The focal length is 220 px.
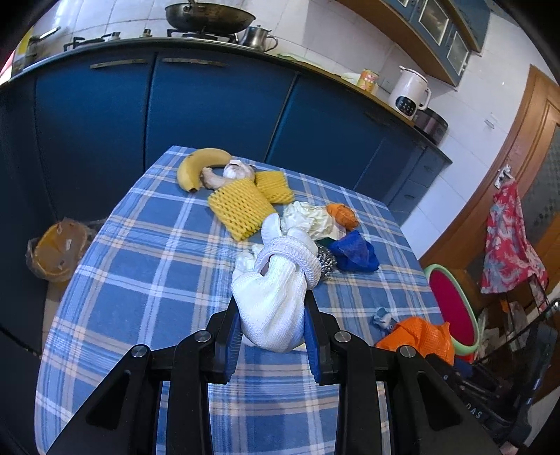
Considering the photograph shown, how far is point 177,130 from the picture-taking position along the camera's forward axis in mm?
485

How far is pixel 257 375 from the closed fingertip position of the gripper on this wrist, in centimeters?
9.4

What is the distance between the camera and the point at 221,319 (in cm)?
8.8

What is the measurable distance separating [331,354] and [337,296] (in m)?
0.199

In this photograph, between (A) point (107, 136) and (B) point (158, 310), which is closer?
(B) point (158, 310)

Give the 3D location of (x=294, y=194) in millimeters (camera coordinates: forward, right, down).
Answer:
(362, 32, -75)

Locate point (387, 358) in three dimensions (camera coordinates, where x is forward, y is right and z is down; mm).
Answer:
(66, 43, 46)

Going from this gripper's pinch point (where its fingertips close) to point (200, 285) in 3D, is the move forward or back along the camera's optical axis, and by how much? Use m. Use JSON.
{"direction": "forward", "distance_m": 0.080}

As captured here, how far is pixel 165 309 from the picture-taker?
0.178m

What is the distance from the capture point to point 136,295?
17.4 cm

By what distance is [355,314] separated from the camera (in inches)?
9.70

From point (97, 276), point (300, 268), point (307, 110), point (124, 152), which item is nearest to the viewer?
point (300, 268)

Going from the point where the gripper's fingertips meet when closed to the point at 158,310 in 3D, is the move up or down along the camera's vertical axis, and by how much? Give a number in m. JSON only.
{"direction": "down", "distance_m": 0.033}

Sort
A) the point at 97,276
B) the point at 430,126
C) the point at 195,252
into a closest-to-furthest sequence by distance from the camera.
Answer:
the point at 97,276 < the point at 195,252 < the point at 430,126

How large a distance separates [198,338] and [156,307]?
0.441 feet

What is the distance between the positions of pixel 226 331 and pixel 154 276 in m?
0.159

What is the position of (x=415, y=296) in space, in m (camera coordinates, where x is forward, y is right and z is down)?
(0.308, 0.243, 0.100)

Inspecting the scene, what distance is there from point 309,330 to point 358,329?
182 mm

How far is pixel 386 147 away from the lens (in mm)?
797

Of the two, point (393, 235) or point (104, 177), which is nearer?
point (393, 235)

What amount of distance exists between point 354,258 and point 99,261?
31.7 cm

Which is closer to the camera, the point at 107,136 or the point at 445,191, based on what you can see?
the point at 107,136

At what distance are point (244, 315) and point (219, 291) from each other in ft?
0.419

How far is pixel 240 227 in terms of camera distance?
0.876 feet

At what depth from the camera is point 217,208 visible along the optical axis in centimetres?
27.3

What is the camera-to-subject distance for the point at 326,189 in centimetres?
45.7

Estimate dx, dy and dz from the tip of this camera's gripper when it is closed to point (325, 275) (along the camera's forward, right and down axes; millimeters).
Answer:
(111, 58, 8)
